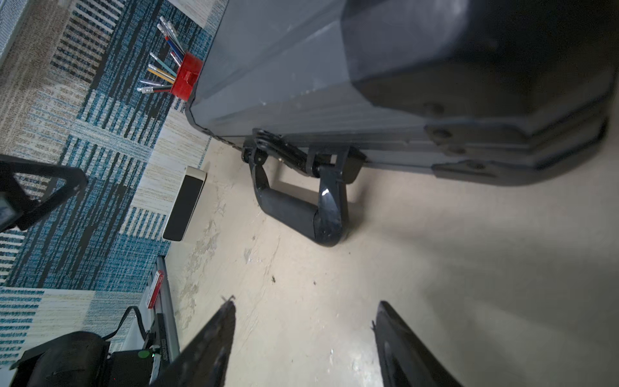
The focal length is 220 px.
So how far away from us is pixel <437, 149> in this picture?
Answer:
The photo places pixel <437, 149> at a depth of 9.4 cm.
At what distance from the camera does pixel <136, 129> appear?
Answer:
Pixel <136, 129> has a depth from the camera of 53.1 cm.
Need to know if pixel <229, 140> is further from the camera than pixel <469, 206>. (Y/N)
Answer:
Y
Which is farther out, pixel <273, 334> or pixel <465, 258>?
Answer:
Of pixel <273, 334> and pixel <465, 258>, the camera is farther from pixel <273, 334>.
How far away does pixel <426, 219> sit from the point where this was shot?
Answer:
Looking through the camera, pixel <426, 219> is about 12.5 cm away.
